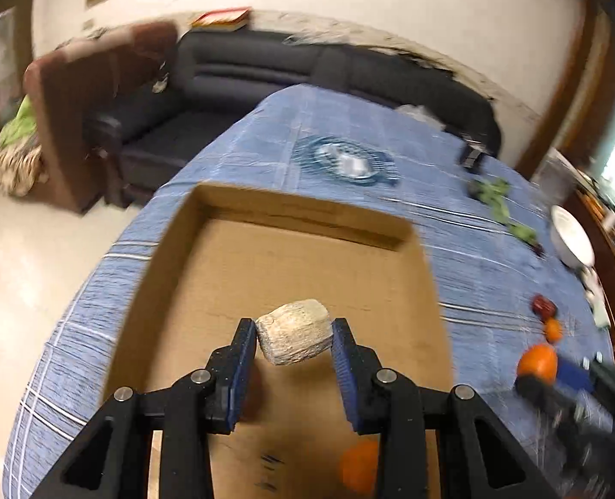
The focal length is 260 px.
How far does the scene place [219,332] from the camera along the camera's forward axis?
16.7 centimetres

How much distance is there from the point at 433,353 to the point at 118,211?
1.512 meters

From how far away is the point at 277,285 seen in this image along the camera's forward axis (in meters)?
0.202

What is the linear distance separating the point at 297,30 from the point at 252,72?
38.6 centimetres

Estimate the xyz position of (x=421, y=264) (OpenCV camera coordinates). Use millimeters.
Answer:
(98, 13, 212)

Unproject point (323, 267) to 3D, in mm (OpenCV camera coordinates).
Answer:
(14, 15, 222)

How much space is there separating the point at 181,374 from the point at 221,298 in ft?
0.210

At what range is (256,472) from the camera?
0.111 meters

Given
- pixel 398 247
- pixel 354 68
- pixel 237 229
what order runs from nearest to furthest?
pixel 237 229, pixel 398 247, pixel 354 68

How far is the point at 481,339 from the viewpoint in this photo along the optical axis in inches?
8.26

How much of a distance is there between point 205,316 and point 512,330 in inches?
12.37

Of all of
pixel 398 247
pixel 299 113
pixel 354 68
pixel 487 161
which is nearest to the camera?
pixel 398 247

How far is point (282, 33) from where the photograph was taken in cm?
102.0

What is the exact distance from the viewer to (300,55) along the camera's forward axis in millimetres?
1008

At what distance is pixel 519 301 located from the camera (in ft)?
0.831

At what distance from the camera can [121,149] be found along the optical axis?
0.882m

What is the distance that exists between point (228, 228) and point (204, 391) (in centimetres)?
17.5

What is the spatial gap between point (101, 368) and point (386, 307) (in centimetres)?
22.3

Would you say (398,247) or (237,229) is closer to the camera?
(237,229)

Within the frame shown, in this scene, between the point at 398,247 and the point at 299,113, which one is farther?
the point at 299,113

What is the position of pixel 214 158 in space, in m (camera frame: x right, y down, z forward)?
(-0.111, -0.109, 0.290)

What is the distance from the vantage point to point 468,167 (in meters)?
0.447
